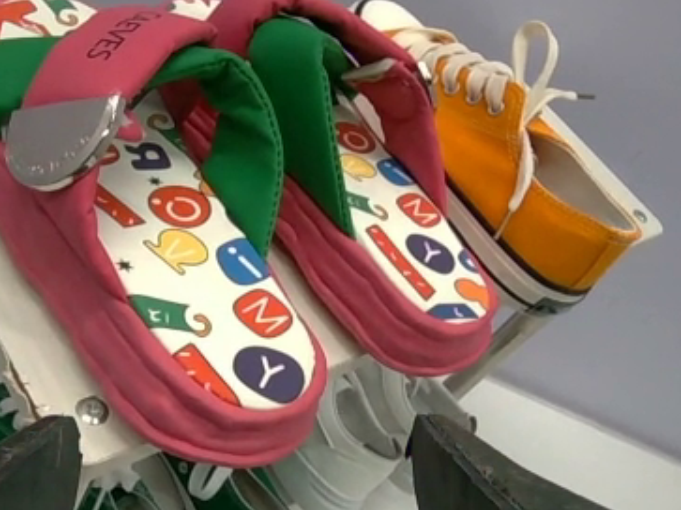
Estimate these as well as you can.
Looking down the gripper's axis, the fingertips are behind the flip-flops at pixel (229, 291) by 0.107 meters.
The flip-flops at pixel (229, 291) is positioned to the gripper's left.
